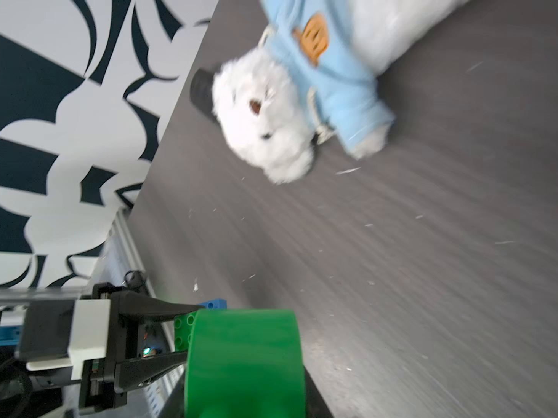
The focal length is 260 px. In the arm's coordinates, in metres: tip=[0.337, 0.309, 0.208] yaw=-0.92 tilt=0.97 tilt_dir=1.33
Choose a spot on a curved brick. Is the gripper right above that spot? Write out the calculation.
Curved brick: pixel (246, 355)
Going straight down, the gripper lands at: (393, 328)
Gap right in the image ≈ 0.017 m (measured parallel to the ground, though from here the point appears left of the landing spot)
Gap up in the image ≈ 0.013 m (measured parallel to the ground, though from here the point appears below the landing spot)
Image right, in the arm's axes = (cos(yaw), sin(yaw)) = (cos(-0.92), sin(-0.92)) = (0.606, -0.796)
Image up, in the arm's axes = (-sin(yaw), cos(yaw)) = (0.796, 0.606)
Move = gap right × image right + gap up × image up = 0.017 × (0.606, -0.796) + 0.013 × (0.796, 0.606) = (0.021, -0.006) m
New position = tip + move = (0.337, 0.309) + (0.021, -0.006) = (0.358, 0.303) m
Length of the move = √(0.021² + (-0.006)²) = 0.022 m
Lined up (within 0.02 m)? 0.022 ≥ 0.02, so no
